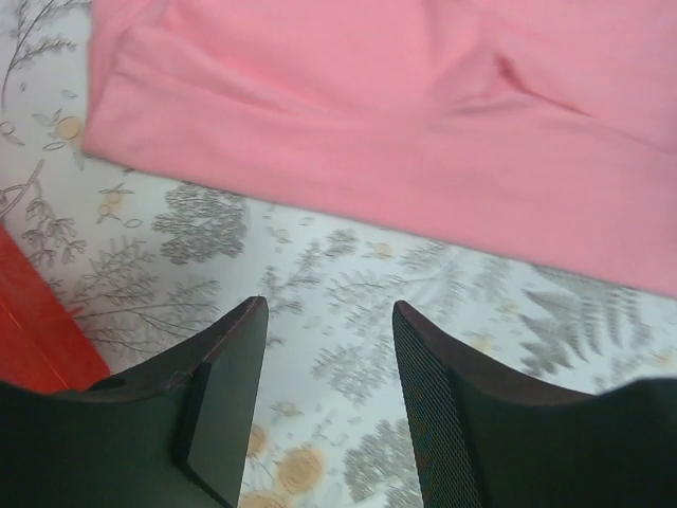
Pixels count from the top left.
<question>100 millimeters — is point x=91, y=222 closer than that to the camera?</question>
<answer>no</answer>
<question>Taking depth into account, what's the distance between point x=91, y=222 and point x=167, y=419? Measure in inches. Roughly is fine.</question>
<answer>approximately 8 inches</answer>
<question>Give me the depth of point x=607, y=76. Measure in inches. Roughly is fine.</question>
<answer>approximately 11 inches</answer>
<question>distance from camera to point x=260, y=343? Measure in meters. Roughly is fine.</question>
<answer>approximately 0.14 meters</answer>
